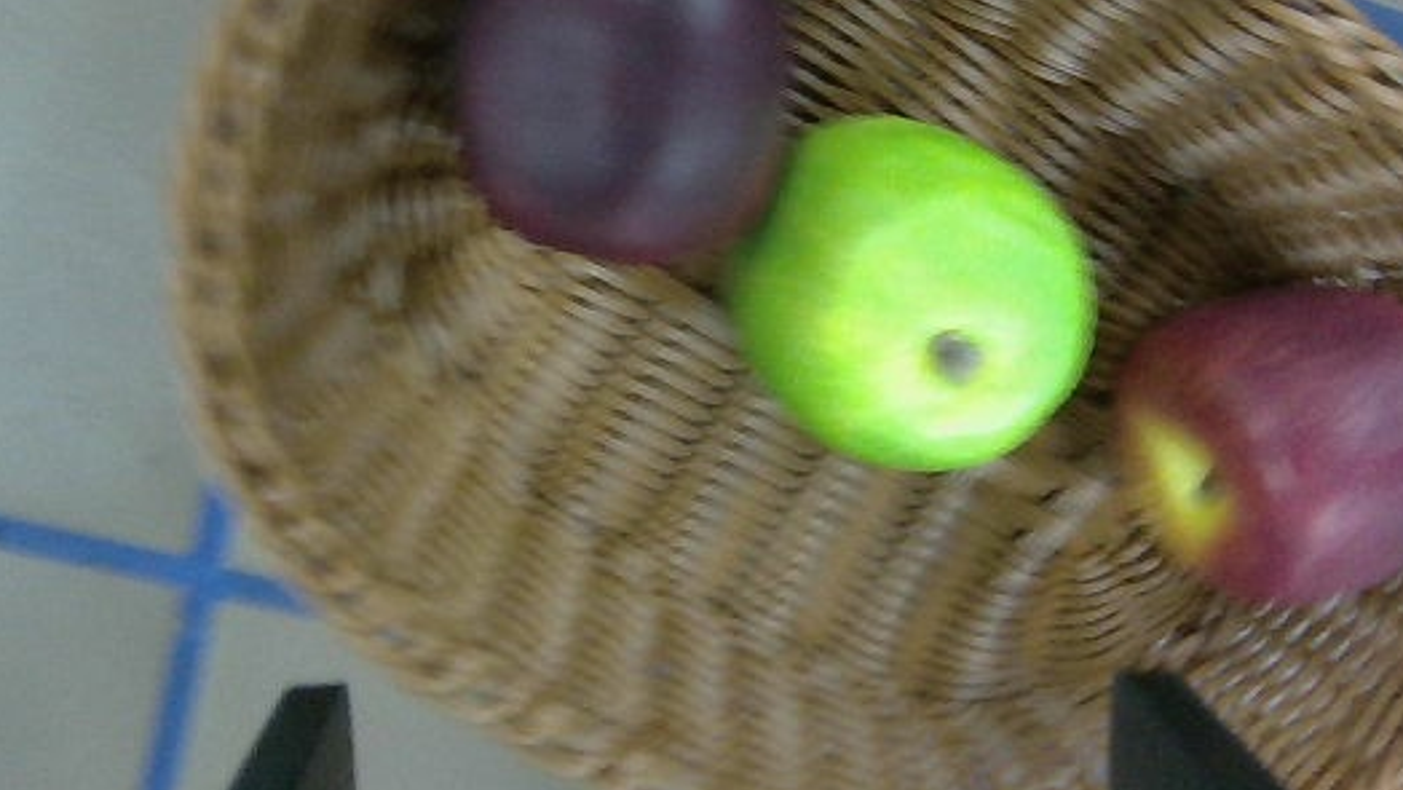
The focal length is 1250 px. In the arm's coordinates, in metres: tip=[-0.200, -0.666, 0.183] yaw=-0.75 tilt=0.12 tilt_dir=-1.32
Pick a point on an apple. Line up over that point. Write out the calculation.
Apple: at (1302, 421)
Spot straight below the gripper: (615, 365)
Gap right in the picture ≈ 0.153 m
Gap up in the picture ≈ -0.007 m
Picture right, in the arm's axes = (cos(yaw), sin(yaw)) = (cos(-0.75), sin(-0.75)) = (0.732, -0.682)
Picture up, in the arm's axes = (-sin(yaw), cos(yaw)) = (0.682, 0.732)
Move = gap right × picture right + gap up × picture up = 0.153 × (0.732, -0.682) + (-0.007) × (0.682, 0.732) = (0.107, -0.109) m
New position = tip + move = (-0.200, -0.666) + (0.107, -0.109) = (-0.093, -0.775) m
Length of the move = √(0.107² + (-0.109)²) = 0.153 m
Already lined up (within 0.02 m)? 0.153 ≥ 0.02, so no
